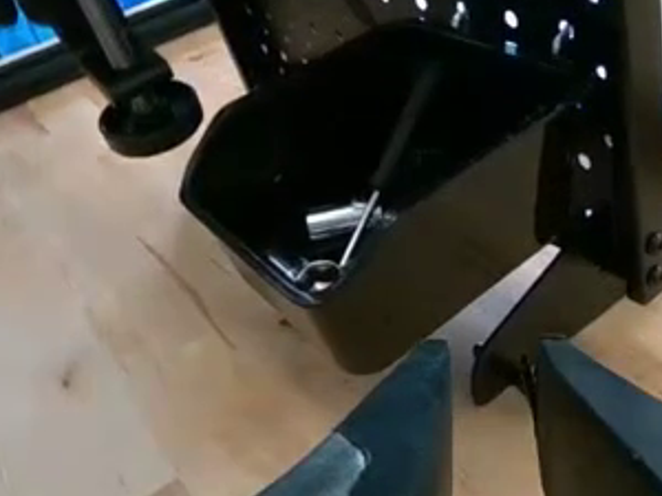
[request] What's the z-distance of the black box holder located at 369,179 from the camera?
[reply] 27.3 cm
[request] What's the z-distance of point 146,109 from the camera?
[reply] 30.9 cm
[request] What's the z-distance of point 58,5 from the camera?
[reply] 28.9 cm
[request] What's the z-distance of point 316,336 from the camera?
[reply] 20.8 cm
